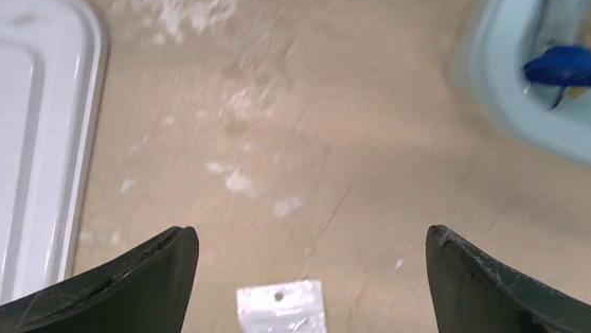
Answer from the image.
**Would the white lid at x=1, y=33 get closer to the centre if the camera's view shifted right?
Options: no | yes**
no

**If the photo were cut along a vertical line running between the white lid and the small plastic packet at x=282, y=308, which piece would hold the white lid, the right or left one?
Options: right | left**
left

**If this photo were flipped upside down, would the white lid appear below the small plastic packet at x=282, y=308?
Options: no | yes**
yes

